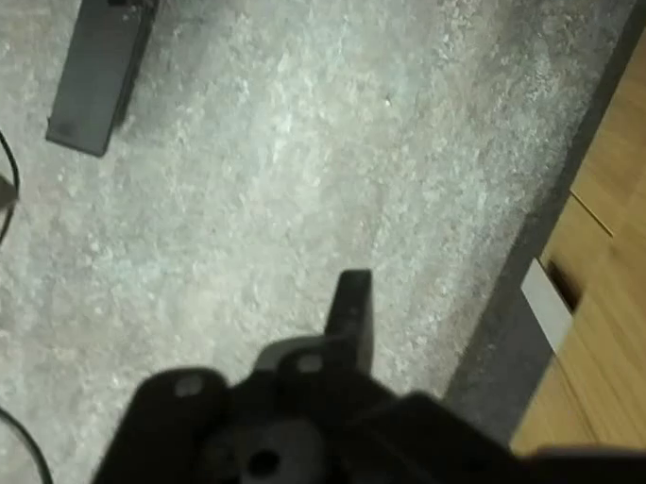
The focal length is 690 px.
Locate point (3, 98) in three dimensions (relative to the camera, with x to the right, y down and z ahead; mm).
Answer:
(-414, -190, 966)

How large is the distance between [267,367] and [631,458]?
62mm

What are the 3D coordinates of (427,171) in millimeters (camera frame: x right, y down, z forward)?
(149, -101, 977)

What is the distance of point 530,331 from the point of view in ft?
2.62

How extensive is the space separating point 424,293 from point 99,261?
18.68 inches

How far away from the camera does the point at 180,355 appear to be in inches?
43.63

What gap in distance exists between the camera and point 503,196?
986 millimetres

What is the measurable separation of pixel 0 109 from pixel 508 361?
736 mm

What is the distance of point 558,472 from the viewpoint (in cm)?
9.0

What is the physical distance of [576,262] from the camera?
0.79 meters

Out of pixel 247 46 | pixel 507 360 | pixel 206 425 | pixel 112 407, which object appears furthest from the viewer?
pixel 112 407

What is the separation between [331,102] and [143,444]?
34.38 inches

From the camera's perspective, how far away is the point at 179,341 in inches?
43.22

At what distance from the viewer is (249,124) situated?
37.93 inches

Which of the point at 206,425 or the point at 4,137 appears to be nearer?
the point at 206,425

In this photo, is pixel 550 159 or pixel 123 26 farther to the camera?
pixel 550 159

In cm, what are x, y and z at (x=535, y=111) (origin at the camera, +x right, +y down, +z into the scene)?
(29.6, -18.3, 93.4)

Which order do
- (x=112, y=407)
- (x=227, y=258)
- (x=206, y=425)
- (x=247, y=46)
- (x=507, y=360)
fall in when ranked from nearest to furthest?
1. (x=206, y=425)
2. (x=507, y=360)
3. (x=247, y=46)
4. (x=227, y=258)
5. (x=112, y=407)

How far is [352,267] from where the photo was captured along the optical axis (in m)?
1.04

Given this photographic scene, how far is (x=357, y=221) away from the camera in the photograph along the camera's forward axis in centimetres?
101.2

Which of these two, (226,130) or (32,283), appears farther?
(32,283)

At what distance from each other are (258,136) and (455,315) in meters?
0.41

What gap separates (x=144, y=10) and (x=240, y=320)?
0.47 m
